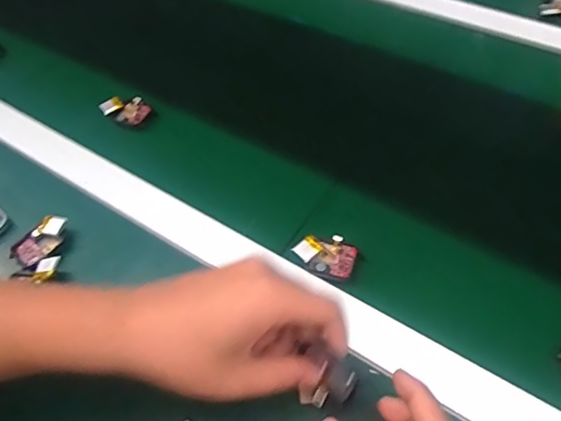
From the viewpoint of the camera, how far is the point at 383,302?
16.04 inches

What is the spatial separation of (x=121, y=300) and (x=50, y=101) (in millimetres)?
508

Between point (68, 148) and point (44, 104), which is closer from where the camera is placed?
point (68, 148)

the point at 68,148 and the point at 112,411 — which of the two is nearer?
the point at 112,411

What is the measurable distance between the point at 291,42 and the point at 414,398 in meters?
0.496

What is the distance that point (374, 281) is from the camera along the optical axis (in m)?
0.416

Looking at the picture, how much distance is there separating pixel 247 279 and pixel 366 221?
7.44 inches

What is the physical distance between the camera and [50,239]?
1.498 feet

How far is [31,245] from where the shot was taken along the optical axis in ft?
1.500

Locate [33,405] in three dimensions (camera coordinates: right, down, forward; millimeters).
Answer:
(-176, 140, 352)

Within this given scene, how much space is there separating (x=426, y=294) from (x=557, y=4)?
1.457ft

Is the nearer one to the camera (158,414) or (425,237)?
(158,414)

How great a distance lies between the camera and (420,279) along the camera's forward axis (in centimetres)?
41.6

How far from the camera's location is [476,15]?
2.087 feet

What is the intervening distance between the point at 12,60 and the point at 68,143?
0.755ft

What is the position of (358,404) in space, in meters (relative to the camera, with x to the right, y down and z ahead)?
(0.057, 0.142, 0.354)

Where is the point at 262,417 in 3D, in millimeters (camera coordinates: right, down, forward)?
(-13, 150, 352)

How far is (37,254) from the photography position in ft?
1.476

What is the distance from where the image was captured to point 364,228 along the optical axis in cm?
43.2

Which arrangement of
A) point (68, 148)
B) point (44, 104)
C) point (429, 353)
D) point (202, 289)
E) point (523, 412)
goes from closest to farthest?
point (202, 289) → point (523, 412) → point (429, 353) → point (68, 148) → point (44, 104)

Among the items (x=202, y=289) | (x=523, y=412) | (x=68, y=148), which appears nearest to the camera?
(x=202, y=289)

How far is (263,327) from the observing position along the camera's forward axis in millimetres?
269

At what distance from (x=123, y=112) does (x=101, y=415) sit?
1.116 ft
